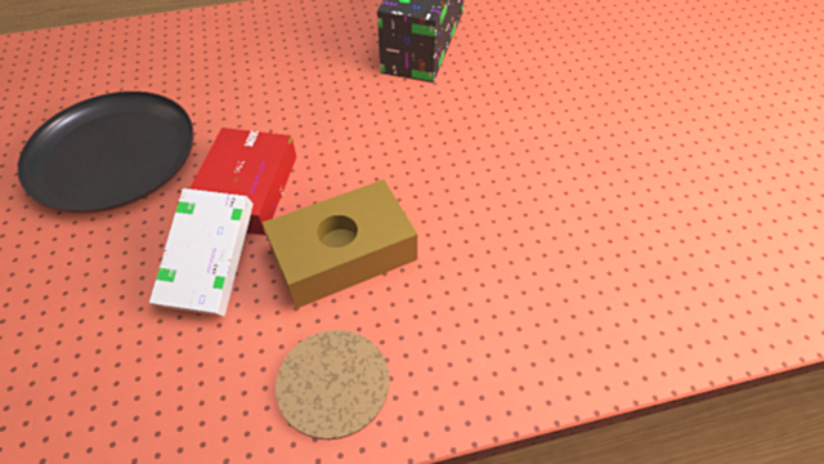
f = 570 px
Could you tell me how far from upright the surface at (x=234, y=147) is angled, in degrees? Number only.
90

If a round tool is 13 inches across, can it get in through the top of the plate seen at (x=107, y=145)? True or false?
False.

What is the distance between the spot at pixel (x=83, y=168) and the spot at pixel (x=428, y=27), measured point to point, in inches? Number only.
15

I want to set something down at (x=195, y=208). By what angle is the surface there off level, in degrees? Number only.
19

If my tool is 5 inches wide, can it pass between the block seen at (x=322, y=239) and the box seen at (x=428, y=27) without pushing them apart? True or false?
True.

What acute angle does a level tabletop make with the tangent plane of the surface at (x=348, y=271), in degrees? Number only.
90

